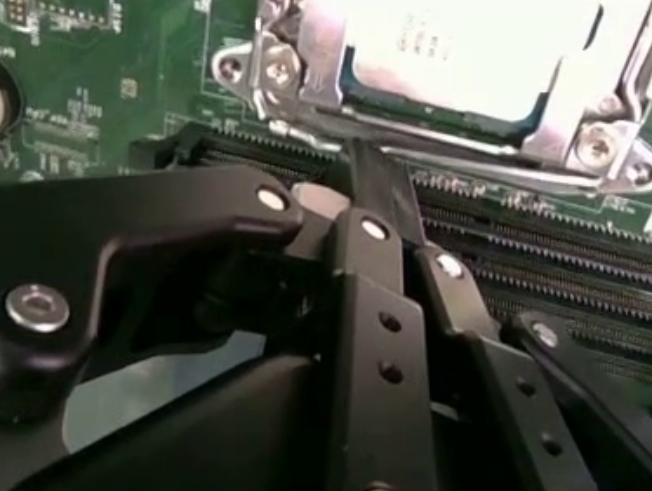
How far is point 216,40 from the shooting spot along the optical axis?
15.6cm

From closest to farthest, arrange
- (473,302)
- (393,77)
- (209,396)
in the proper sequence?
1. (209,396)
2. (473,302)
3. (393,77)

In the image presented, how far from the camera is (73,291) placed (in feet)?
0.252

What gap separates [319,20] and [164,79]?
0.144 feet

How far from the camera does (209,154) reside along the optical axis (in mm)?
168

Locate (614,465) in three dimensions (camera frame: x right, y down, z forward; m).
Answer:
(0.043, 0.033, 0.104)

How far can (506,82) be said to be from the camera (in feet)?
0.461

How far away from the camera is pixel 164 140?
161 millimetres

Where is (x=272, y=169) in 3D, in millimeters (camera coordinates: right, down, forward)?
(-13, -19, 168)

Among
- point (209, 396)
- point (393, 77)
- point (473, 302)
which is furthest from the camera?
point (393, 77)

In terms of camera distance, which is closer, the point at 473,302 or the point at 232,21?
the point at 473,302

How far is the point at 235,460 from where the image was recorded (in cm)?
7.3

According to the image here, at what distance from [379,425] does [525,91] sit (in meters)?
0.090

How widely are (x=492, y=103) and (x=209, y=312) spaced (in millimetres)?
75

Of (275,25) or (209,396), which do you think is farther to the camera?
(275,25)

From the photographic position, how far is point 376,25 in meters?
0.139

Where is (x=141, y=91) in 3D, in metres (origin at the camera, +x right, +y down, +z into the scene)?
(-0.045, -0.038, 0.167)

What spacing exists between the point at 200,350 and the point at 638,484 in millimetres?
69

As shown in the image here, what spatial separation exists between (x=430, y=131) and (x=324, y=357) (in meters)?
0.076

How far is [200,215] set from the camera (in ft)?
0.332

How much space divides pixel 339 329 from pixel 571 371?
4.7 cm

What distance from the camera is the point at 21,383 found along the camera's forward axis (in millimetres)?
68
